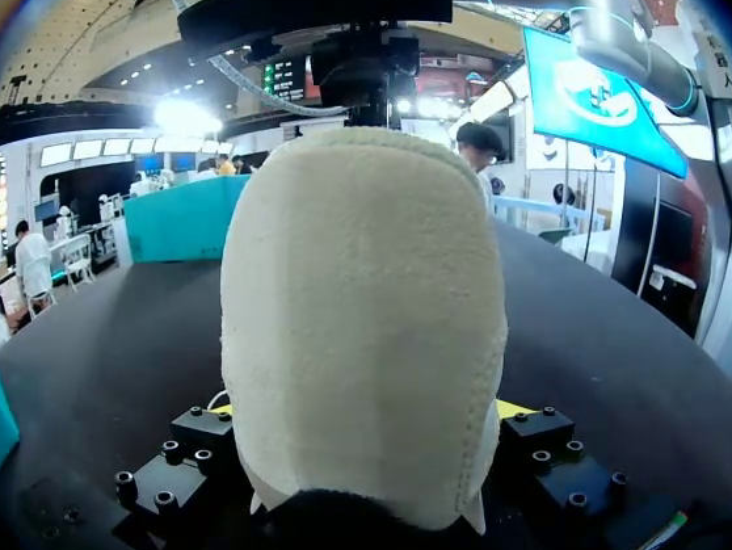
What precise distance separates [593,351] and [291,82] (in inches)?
275.03

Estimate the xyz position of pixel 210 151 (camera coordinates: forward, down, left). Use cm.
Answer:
(537.6, -297.1, 368.5)

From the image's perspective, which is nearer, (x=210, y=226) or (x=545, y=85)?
(x=210, y=226)

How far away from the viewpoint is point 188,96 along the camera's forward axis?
4.635 meters

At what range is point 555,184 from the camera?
11.045ft

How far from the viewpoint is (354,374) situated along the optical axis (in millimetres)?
46

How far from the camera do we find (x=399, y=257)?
1.89 inches

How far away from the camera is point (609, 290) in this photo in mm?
291

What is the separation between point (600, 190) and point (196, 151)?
7633 mm

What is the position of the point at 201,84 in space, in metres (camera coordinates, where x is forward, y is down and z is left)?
(4.684, -4.714, 4.029)

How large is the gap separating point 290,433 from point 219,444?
3.5 cm

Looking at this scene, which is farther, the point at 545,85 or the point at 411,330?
the point at 545,85

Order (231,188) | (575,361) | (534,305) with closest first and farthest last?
(575,361) → (534,305) → (231,188)

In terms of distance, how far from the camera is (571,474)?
0.040 m

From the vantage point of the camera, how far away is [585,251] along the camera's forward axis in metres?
1.412

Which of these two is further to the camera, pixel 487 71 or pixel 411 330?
pixel 487 71

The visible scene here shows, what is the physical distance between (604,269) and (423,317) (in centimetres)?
210.7

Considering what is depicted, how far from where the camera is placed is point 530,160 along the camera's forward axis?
402.8 centimetres

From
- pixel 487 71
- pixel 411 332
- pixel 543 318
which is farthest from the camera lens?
pixel 487 71

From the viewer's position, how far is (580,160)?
262.1 cm

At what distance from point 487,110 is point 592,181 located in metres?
3.201

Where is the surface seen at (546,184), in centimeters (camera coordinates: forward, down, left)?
(362.8, -151.4, -288.7)

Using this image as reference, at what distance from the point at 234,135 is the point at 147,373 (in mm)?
7071
